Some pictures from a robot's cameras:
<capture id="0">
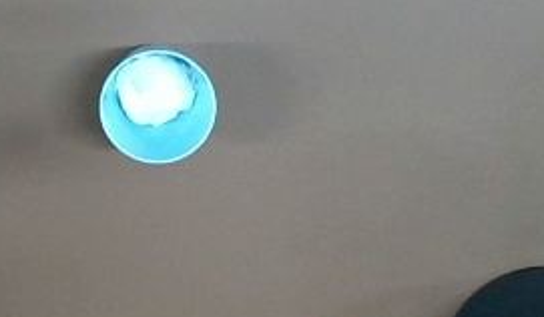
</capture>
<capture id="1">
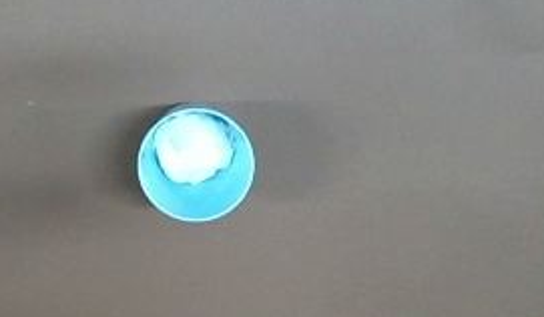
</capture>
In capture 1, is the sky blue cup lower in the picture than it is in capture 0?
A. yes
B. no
A.
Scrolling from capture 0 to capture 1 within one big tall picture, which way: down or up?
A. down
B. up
B.
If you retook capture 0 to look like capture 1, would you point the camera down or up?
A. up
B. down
A.
